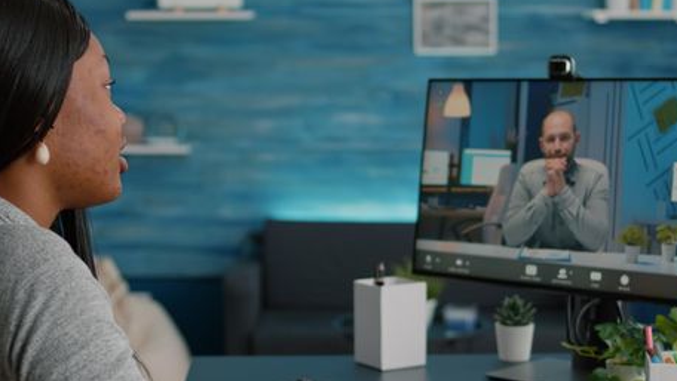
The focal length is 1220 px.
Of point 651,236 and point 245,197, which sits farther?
point 245,197

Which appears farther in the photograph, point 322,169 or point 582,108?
point 322,169

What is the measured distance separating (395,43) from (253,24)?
63cm

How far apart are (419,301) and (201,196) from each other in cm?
335

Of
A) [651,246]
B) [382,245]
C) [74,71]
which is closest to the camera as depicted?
[74,71]

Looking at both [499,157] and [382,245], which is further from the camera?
[382,245]

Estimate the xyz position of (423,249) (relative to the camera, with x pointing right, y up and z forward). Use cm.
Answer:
(16, -11, 222)

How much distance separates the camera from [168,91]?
5.34 meters

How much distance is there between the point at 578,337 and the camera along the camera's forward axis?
2.07 meters

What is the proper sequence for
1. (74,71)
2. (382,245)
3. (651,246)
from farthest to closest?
1. (382,245)
2. (651,246)
3. (74,71)

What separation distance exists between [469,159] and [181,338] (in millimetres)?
2934

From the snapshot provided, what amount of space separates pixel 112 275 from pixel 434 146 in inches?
108

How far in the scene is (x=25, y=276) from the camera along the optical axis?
1.16 meters

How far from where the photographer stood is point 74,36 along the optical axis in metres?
1.31

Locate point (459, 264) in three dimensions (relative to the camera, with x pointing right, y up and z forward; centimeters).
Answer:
(22, -13, 216)

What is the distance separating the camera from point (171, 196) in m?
5.38

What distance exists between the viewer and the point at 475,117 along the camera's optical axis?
214cm

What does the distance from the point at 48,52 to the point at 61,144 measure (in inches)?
4.9

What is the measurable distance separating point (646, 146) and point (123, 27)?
373 centimetres

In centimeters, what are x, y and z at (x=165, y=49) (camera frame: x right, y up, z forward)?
(-76, 62, 533)

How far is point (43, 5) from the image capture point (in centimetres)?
129

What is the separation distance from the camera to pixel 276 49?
5340mm

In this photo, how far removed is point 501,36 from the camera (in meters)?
5.34
